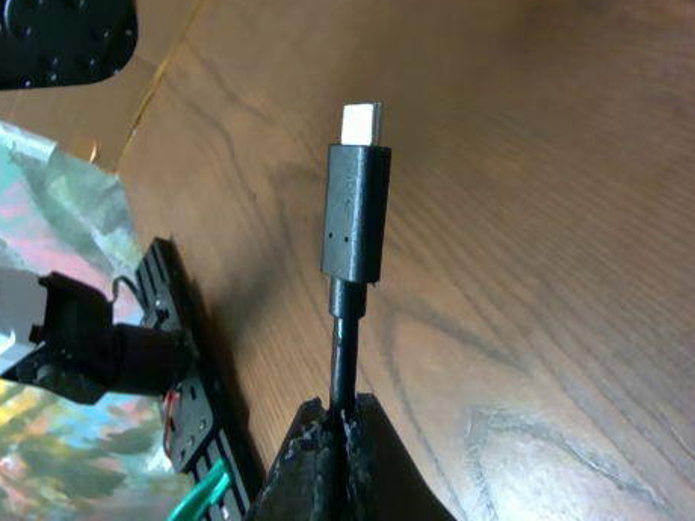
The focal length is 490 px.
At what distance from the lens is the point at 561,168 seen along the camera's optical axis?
272mm

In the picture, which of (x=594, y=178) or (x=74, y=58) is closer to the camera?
(x=74, y=58)

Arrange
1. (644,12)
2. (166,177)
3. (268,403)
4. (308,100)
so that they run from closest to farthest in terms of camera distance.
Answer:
(644,12), (268,403), (308,100), (166,177)

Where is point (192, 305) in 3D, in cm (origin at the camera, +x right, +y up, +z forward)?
(-16.6, -4.9, 51.9)

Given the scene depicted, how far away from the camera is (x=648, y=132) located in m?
0.245

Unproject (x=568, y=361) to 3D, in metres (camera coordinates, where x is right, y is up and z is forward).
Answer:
(0.107, -0.049, 0.242)

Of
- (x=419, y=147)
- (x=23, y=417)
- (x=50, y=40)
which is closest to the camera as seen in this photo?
(x=50, y=40)

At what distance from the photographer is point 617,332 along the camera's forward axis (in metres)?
0.230

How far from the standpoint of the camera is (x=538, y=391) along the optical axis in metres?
0.247

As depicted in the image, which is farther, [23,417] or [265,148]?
[23,417]

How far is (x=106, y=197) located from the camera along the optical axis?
92.8cm

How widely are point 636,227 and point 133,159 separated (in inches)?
30.99

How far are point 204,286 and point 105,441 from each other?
0.924 metres

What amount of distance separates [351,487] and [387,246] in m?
0.283

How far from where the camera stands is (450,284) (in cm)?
30.2

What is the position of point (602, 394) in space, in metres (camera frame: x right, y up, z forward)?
(0.116, -0.061, 0.227)

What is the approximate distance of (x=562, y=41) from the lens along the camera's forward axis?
294 millimetres

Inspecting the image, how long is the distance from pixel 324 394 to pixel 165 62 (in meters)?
0.724

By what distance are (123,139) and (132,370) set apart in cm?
59.5

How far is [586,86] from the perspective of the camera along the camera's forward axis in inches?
10.81

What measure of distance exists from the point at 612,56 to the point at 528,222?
0.327ft

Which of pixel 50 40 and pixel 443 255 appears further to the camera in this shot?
pixel 443 255

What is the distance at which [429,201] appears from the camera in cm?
33.2
